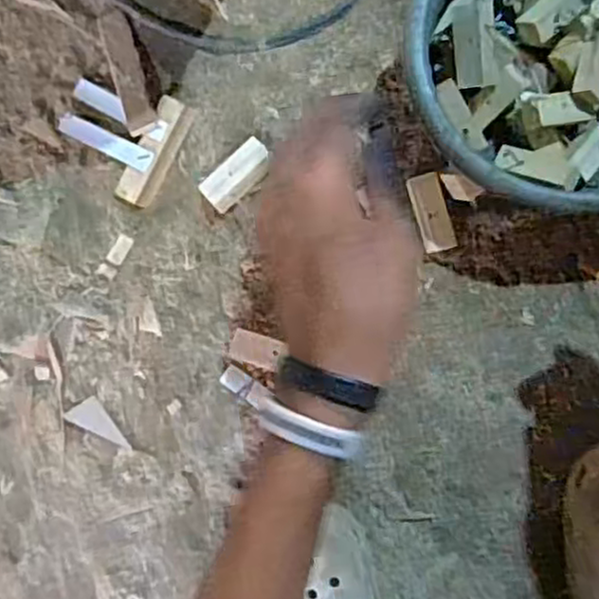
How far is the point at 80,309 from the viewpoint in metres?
0.516

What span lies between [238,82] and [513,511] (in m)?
0.345

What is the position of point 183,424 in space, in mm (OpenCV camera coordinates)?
(-79, 85, 519)

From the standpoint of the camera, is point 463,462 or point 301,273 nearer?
point 301,273

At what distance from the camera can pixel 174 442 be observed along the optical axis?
1.708 ft

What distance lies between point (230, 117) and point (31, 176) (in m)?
0.147

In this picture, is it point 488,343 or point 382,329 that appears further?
point 488,343

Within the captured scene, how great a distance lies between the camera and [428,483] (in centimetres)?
50.2

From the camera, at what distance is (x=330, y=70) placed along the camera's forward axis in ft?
1.671

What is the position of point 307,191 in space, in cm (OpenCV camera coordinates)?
(0.4, -4.9, 33.8)

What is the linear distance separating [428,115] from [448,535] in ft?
0.910

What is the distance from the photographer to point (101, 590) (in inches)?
20.62

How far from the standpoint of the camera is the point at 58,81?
52.6 cm

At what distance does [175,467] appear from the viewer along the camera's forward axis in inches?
20.54

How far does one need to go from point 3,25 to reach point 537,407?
0.456 m

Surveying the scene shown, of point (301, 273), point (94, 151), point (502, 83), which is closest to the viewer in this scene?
point (301, 273)

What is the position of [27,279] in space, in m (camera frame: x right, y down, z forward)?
(-0.188, -0.015, 0.525)

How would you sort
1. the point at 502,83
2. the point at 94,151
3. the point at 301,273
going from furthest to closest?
the point at 94,151
the point at 502,83
the point at 301,273

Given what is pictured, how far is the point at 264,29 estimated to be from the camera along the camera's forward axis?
20.20 inches

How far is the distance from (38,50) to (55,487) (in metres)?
0.306

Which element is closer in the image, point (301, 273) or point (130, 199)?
point (301, 273)

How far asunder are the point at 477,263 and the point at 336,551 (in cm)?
20.9

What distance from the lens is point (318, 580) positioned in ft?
1.538
